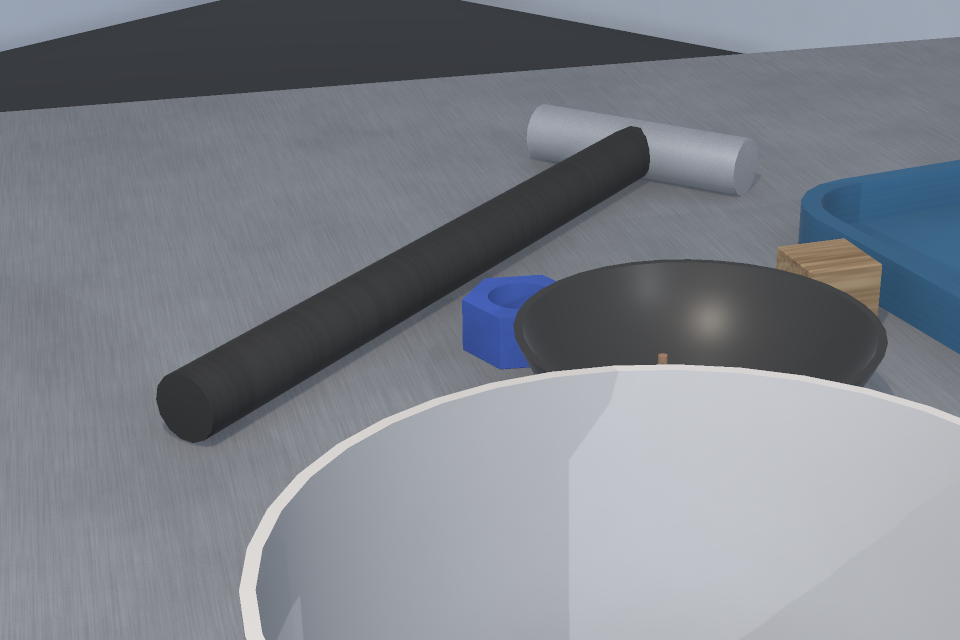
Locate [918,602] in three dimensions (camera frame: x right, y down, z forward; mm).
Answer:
(100, 64, 384)

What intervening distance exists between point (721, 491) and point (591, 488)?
31 mm

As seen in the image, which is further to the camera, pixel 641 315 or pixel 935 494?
pixel 641 315

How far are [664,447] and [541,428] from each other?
0.100 ft

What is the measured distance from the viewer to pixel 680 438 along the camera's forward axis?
39.6 centimetres

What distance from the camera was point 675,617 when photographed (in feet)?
1.361

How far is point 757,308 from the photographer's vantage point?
0.604 m

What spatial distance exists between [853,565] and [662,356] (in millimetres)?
76

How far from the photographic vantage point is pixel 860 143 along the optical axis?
2.800ft

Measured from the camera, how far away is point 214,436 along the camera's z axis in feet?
1.863

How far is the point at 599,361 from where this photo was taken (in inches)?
23.37

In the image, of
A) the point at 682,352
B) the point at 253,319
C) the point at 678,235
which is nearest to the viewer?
the point at 682,352

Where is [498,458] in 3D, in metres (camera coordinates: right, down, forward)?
(0.004, 0.032, 0.389)

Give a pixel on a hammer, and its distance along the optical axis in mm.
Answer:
(449,258), 660 mm

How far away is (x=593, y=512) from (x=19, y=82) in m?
3.122

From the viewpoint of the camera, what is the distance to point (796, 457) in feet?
1.283

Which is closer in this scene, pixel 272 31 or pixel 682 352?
pixel 682 352

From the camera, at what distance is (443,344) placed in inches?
24.97
